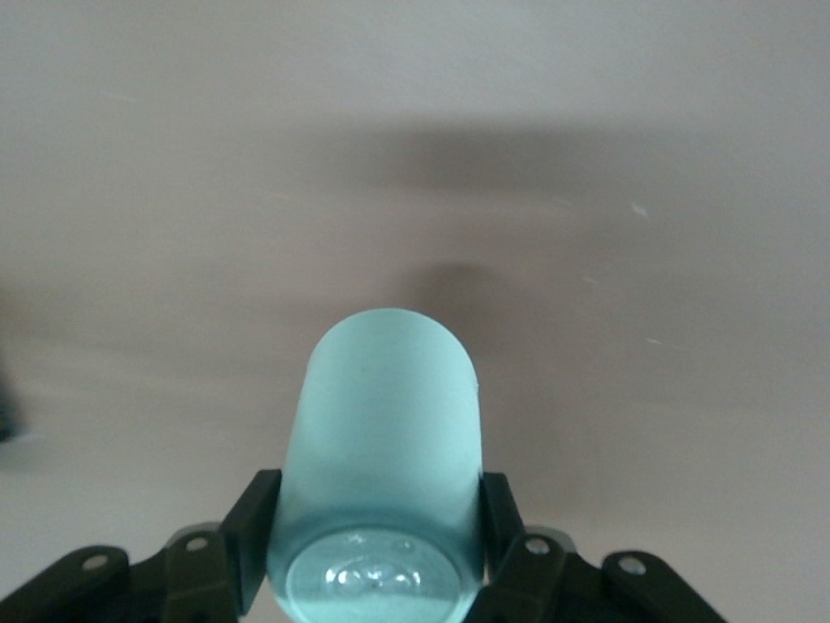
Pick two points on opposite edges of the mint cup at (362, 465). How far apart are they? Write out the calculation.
Physical size ≈ 5.8 cm
Endpoints: (284, 465), (481, 465)
Size in the image = 481 − 284 = 197 px
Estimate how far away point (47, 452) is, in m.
0.387
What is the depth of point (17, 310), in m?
0.334
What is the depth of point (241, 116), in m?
0.265
